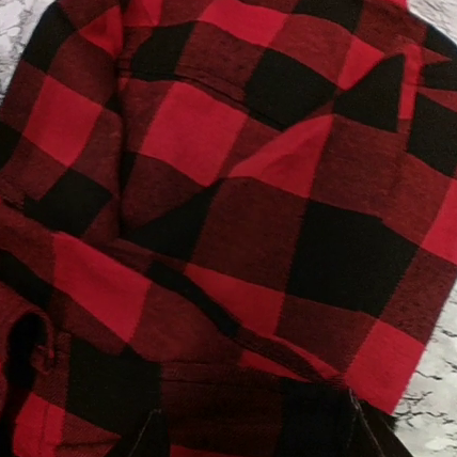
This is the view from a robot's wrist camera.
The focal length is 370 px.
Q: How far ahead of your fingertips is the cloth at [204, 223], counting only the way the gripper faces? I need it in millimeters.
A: 66 millimeters
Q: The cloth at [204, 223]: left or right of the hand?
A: left
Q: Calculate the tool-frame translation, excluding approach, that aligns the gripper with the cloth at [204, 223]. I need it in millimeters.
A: left: 16 millimeters / up: 33 millimeters
